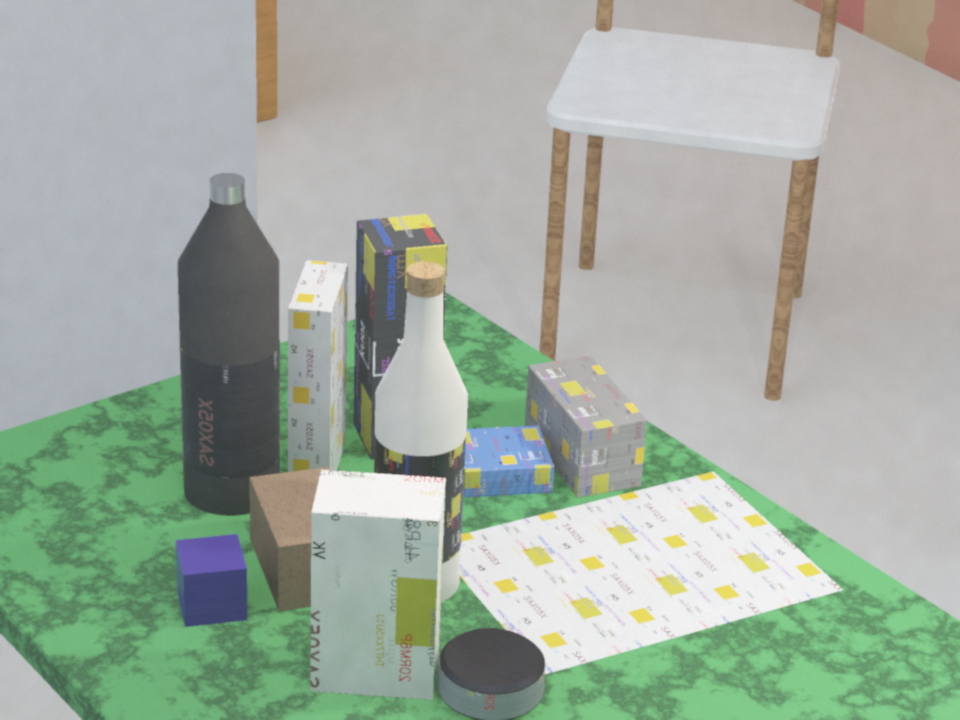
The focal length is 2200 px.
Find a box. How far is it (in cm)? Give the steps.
Pixel: (317, 367)
Edges: (315, 468), (318, 261)
Span in pixels = sqrt((318 - 315)**2 + (468 - 261)**2) = 207 px
Physical span ~ 18.8 cm
Distance from the camera = focal length * physical span / span in pixels = 2200 * 18.8 / 207 = 199.8 cm
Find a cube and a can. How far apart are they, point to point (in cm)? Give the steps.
Cube: pixel (211, 580), depth ~ 181.1 cm
Can: pixel (491, 674), depth ~ 173.2 cm
Difference across the image ~ 24.0 cm
Depth difference = 181.1 - 173.2 = 7.9 cm
Total distance = sqrt(difference across the image**2 + depth difference**2) = sqrt(24.0**2 + 7.9**2) = 25.3 cm
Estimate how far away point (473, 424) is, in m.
2.135
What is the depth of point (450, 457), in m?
1.806
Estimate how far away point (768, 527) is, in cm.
199.6
